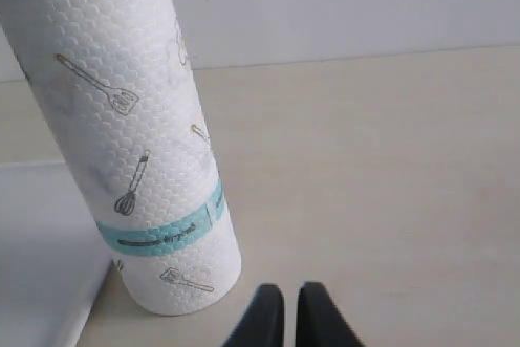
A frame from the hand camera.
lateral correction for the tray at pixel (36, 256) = left
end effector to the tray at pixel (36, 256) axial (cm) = 26.1
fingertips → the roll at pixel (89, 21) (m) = 0.172
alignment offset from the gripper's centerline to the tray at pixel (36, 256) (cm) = left: 19.7; down: 12.3
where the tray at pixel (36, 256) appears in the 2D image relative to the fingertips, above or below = above
